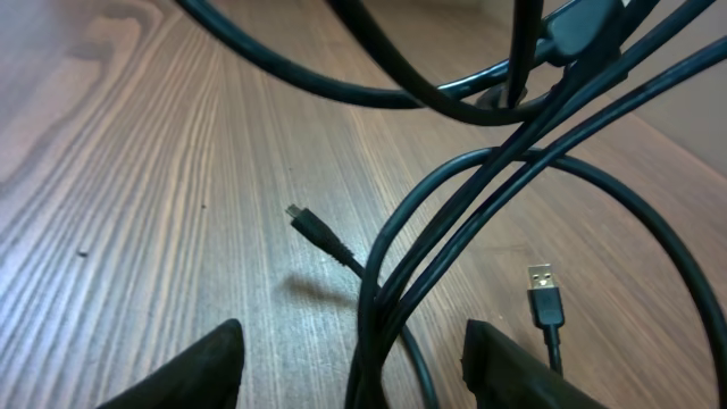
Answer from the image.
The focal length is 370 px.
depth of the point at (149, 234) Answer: 224 millimeters
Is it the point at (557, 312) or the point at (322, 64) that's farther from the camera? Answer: The point at (322, 64)
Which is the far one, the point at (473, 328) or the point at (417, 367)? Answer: The point at (417, 367)
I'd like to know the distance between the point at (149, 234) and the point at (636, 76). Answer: 568 millimeters
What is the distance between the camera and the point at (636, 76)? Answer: 465 millimeters
